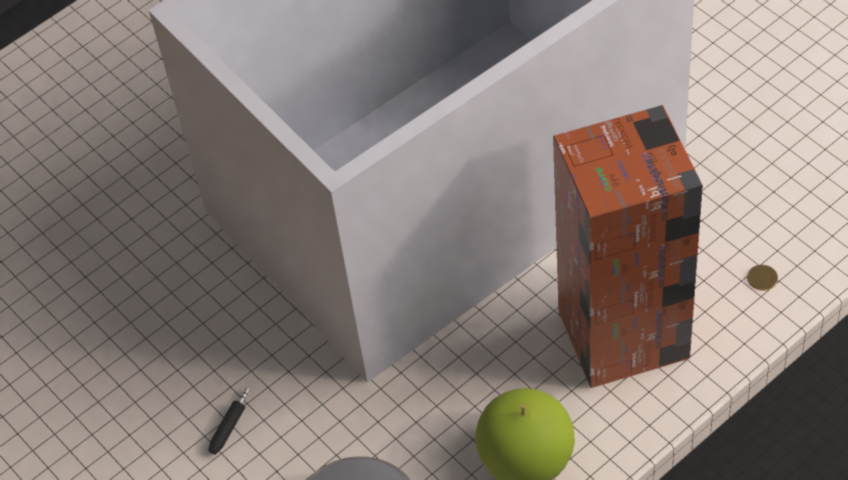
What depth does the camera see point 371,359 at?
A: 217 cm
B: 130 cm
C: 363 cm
B
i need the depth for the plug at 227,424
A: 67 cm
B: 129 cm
B
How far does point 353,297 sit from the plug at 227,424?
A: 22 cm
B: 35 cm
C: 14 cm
C
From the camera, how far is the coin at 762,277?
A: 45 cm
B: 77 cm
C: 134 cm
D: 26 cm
C
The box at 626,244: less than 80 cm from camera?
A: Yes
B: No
B
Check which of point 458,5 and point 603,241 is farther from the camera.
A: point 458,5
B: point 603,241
A
